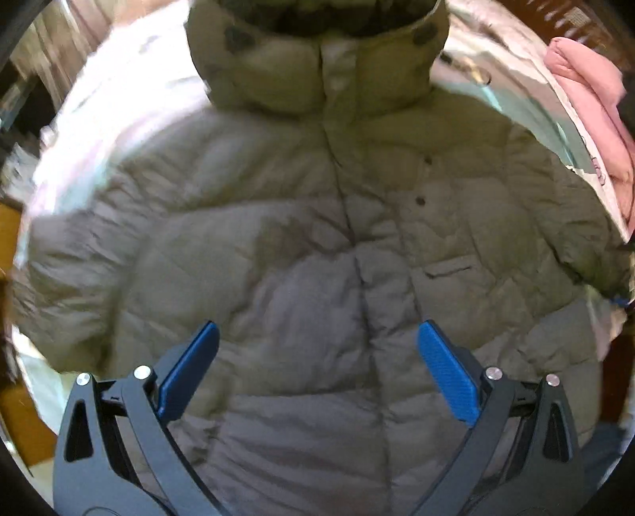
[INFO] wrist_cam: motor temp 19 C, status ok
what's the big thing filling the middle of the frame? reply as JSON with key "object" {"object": "puffer jacket"}
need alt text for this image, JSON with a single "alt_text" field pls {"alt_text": "A gray-green quilted jacket laid out on a patterned cloth, with two blue-tipped gripper fingers in the foreground"}
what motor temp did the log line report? 19 C
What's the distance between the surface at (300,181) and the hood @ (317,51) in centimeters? 13.9
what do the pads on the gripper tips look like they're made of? They look like textured blue rubber or soft plastic.
